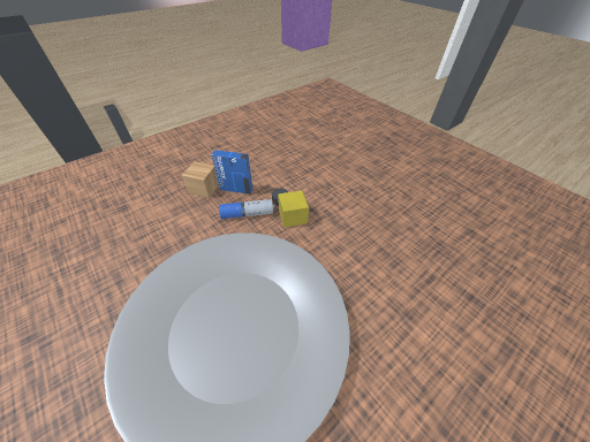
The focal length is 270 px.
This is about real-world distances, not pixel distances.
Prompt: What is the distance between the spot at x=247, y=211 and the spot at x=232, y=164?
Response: Around 0.062 m

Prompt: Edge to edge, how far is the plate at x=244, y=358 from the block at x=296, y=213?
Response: Around 0.028 m

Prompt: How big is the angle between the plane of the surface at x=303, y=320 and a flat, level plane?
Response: Around 20°

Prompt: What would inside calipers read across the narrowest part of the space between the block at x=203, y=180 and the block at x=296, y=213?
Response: Around 0.097 m

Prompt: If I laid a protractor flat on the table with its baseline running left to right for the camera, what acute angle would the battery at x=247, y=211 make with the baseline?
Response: Around 9°

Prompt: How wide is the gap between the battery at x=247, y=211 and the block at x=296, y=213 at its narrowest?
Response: Around 0.007 m

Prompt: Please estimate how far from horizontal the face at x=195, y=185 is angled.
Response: Around 90°

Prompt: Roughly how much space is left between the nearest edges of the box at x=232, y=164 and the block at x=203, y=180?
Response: Around 0.006 m

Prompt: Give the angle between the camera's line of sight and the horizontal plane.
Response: Around 48°

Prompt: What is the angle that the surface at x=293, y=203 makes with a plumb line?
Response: Around 88°

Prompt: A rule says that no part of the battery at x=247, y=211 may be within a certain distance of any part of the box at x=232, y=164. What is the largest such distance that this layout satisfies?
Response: Around 0.026 m

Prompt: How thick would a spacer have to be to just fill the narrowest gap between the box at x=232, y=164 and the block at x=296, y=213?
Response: Around 0.049 m

